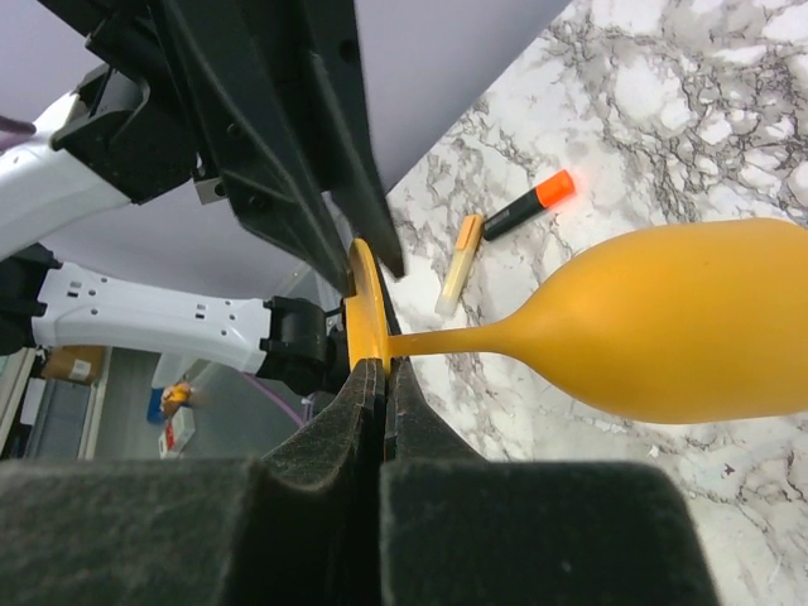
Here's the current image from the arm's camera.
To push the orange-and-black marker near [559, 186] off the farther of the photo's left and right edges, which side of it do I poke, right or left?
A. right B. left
A. right
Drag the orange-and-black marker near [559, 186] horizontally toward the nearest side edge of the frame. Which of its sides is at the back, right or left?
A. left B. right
A. left
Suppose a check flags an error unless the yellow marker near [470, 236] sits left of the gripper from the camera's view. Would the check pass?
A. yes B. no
B. no
